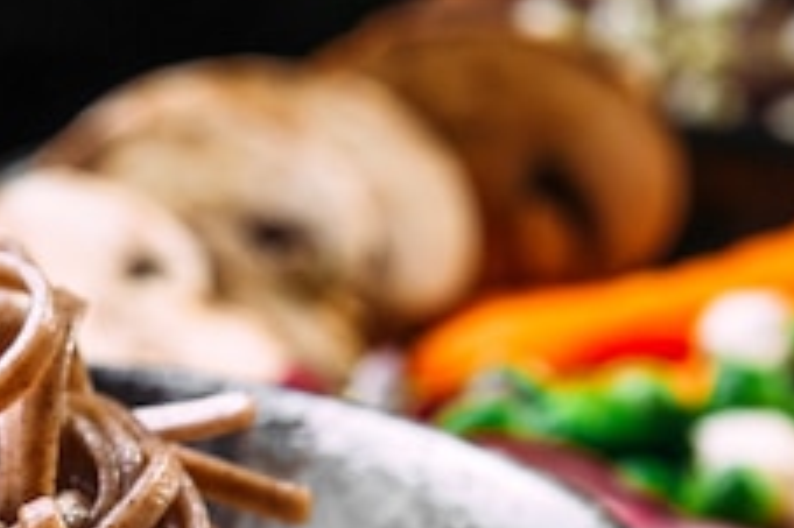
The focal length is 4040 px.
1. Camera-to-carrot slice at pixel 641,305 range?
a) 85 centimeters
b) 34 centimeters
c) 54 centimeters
c
